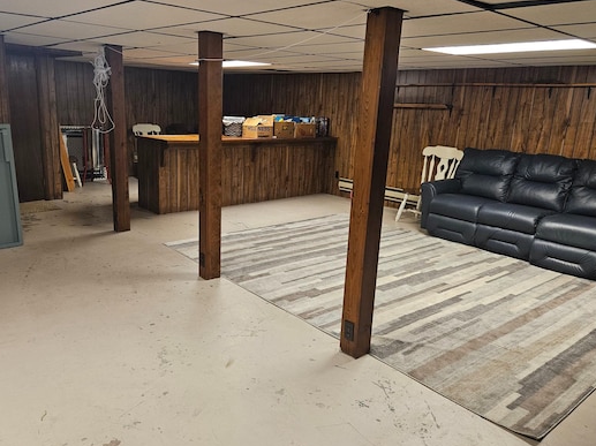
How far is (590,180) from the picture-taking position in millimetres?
4764

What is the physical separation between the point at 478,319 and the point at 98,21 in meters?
3.35

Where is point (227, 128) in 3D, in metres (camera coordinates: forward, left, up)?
(7.02, 1.06, 1.42)

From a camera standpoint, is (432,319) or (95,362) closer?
(95,362)

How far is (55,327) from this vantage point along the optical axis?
297cm

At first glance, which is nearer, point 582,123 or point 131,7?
point 131,7

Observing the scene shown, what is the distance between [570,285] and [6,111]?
5405 mm

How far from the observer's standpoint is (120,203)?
199 inches

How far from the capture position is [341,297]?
3.70 metres

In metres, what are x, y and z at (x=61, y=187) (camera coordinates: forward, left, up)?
(6.78, 3.47, 0.53)

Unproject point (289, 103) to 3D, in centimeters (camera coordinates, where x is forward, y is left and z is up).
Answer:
(839, 15, 214)

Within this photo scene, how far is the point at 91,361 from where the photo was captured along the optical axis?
264cm

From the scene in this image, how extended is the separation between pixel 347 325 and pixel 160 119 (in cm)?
734

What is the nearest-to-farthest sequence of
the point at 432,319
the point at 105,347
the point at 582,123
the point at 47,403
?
1. the point at 47,403
2. the point at 105,347
3. the point at 432,319
4. the point at 582,123

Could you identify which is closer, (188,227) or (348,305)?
(348,305)

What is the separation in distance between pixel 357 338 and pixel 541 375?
1066mm

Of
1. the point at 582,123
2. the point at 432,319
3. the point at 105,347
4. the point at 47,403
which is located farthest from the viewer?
the point at 582,123

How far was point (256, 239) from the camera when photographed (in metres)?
5.18

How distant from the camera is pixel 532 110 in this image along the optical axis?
18.2ft

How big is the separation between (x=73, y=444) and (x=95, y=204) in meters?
4.85

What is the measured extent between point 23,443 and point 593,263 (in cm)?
448

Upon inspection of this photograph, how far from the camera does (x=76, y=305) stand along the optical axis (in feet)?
10.8

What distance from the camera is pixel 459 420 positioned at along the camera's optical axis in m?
2.37
